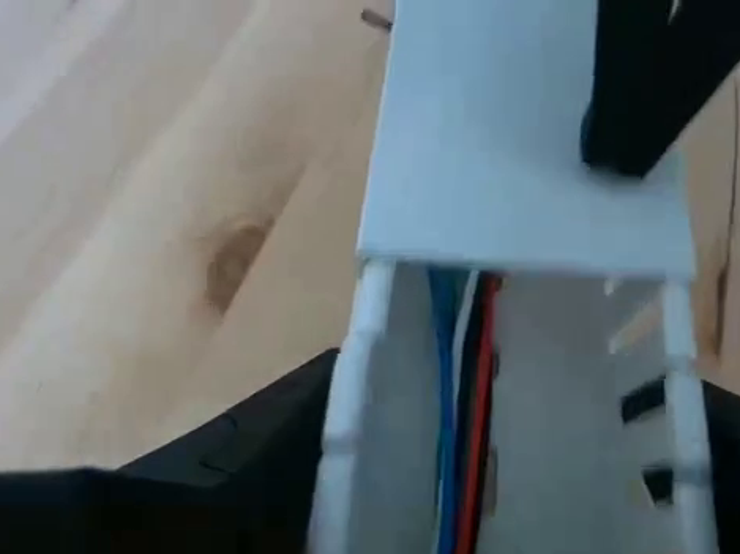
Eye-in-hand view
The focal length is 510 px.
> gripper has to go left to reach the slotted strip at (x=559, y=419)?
no
